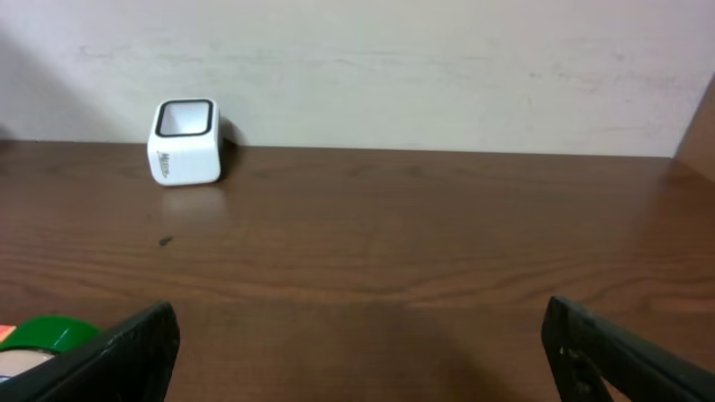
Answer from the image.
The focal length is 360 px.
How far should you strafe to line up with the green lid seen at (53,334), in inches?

Left 7in

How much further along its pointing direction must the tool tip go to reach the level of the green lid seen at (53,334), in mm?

84mm

